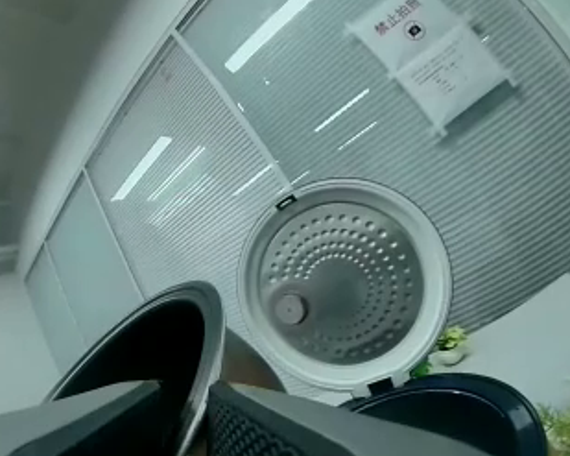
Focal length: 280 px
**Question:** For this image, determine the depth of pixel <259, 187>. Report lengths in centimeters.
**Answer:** 114.5 cm.

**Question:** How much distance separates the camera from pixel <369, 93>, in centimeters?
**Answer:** 96.3 cm.

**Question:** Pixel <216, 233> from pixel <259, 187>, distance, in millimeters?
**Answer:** 295 mm.

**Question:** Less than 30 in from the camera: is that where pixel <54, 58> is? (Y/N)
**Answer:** N.

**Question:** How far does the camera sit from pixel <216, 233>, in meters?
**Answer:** 1.244 m.

